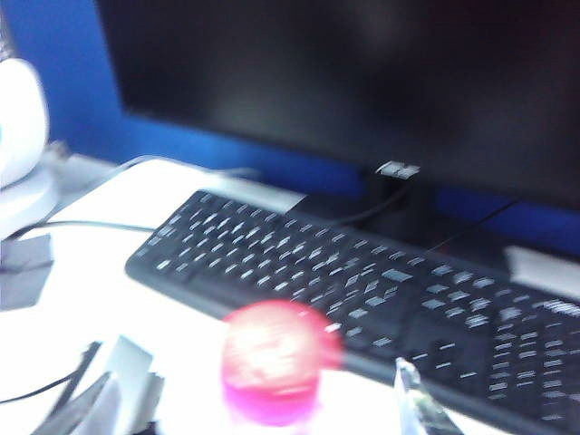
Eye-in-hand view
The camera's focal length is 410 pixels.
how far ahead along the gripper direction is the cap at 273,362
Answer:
1.0 cm
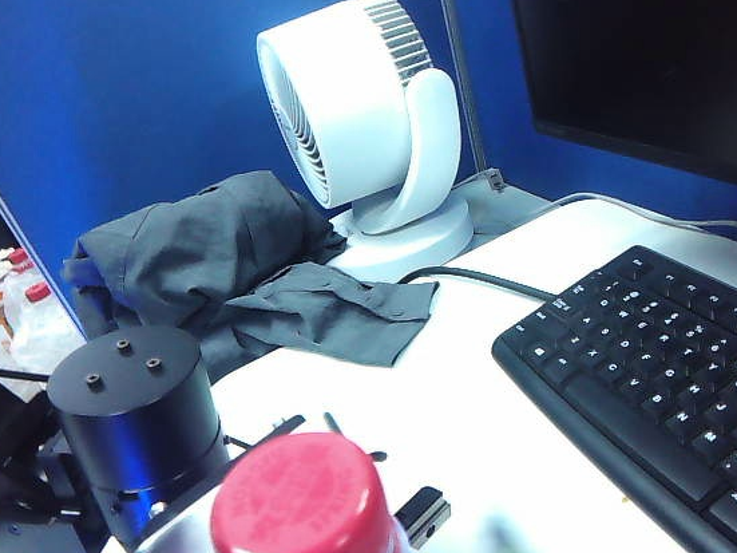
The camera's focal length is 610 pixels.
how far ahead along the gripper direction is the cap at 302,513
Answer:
0.9 cm
